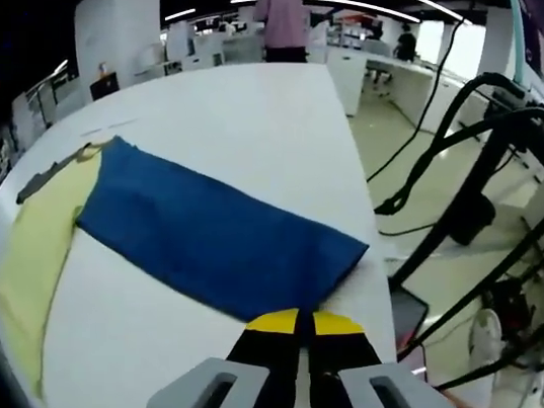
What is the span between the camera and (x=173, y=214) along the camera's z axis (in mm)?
169

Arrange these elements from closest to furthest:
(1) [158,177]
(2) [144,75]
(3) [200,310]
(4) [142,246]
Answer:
(3) [200,310], (4) [142,246], (1) [158,177], (2) [144,75]

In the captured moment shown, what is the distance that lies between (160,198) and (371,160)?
1.71 meters

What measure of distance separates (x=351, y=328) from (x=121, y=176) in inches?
11.21

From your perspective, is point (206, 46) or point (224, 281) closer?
point (224, 281)

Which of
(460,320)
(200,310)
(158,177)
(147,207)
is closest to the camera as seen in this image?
(200,310)

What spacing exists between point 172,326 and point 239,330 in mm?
46

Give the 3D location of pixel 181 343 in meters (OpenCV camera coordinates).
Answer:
(-0.060, 0.086, 0.106)

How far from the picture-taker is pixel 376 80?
10.056 feet

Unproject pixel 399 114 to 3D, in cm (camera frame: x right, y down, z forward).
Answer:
(173.2, -126.7, 241.4)

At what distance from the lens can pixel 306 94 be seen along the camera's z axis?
41.9 cm

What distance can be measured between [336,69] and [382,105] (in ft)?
4.29

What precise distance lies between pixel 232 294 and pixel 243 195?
8.7 cm

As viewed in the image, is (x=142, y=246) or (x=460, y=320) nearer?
(x=142, y=246)

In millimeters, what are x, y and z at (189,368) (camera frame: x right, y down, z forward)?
(-53, 97, 95)

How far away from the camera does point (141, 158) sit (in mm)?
252

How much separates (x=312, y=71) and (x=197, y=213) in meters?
0.69

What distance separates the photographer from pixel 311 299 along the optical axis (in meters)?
0.11

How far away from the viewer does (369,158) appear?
1604 millimetres

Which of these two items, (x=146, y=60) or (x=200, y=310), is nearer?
(x=200, y=310)

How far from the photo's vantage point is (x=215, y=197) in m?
0.18

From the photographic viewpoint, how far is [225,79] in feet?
1.92

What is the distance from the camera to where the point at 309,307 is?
109 millimetres
